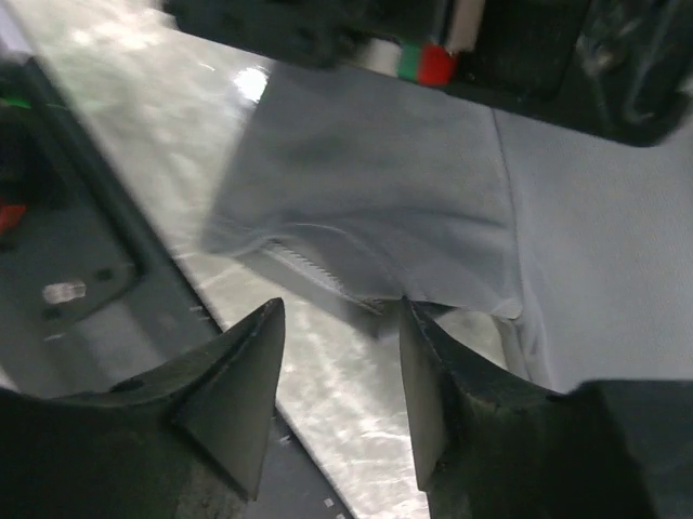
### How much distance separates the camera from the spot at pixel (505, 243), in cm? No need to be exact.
18

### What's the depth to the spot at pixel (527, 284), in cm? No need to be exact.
18

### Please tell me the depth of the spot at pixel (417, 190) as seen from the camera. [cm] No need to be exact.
18

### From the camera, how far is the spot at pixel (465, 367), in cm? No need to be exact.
9

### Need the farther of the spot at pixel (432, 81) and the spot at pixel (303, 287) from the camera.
spot at pixel (303, 287)

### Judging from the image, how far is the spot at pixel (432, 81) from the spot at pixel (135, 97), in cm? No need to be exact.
18

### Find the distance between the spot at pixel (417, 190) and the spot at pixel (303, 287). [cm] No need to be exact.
7

